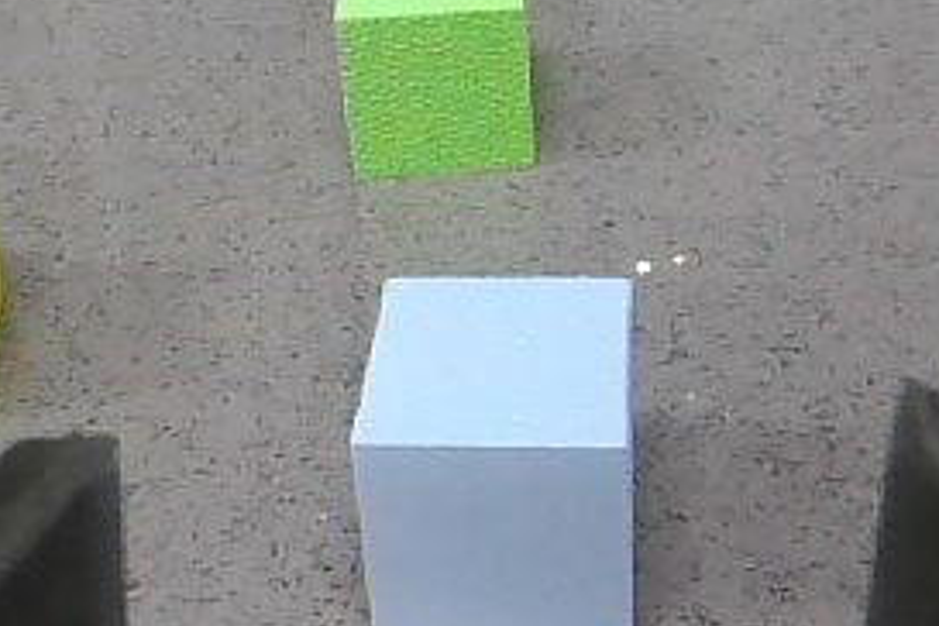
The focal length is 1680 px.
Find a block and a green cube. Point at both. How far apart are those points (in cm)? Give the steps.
Block: pixel (497, 390), depth ≈ 37.1 cm
Green cube: pixel (435, 32), depth ≈ 53.0 cm
Difference across the image ≈ 9.1 cm
Depth difference = 53.0 − 37.1 = 15.9 cm
Straight-line distance = √(difference across the image² + depth difference²) = √(9.1² + 15.9²) = 18.3 cm
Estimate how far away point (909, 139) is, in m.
0.558
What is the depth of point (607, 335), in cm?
38.5
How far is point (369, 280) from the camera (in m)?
0.511
